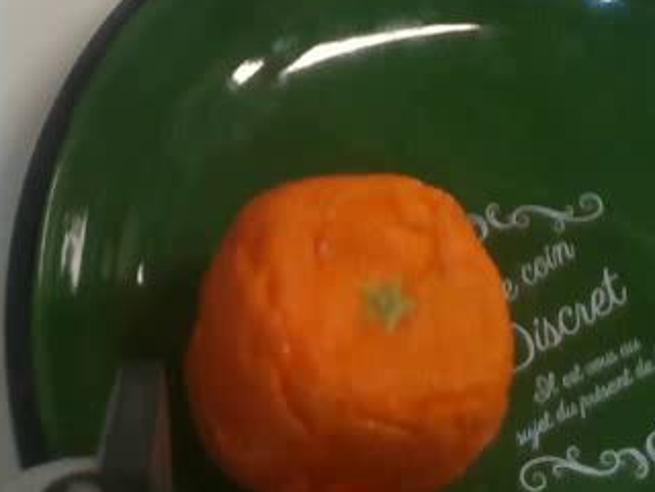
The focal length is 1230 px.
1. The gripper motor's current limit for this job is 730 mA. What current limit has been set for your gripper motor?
The gripper motor's current limit is 730 mA.
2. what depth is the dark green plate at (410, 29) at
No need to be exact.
Approximately 30 cm
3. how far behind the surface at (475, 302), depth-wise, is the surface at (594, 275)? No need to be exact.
Approximately 5 cm
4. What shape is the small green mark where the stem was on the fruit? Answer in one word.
Star
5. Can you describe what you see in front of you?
An orange citrus fruit with wrinkled skin sits on a glossy green surface with a dark rim. White decorative lettering and scrolls are printed to the right of the fruit. Part of a dark gripper finger shows at the lower left.
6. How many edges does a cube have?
Twelve edges
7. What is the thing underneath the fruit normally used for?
It is normally used for holding or serving food.
